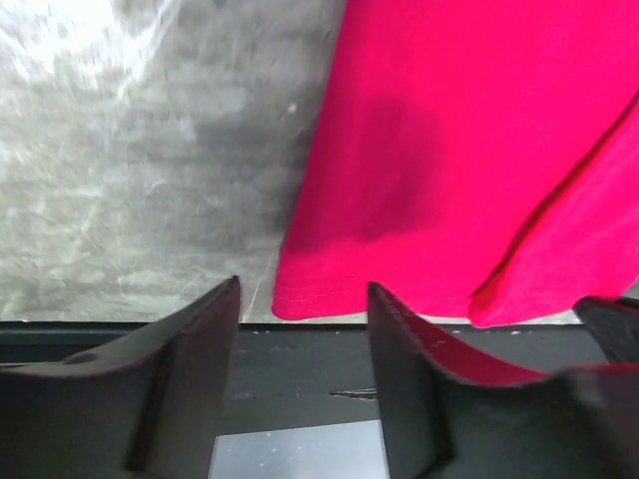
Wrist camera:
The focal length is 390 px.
fingertip distance (the red t-shirt located at (299, 294)) (centimetres) = 3.2
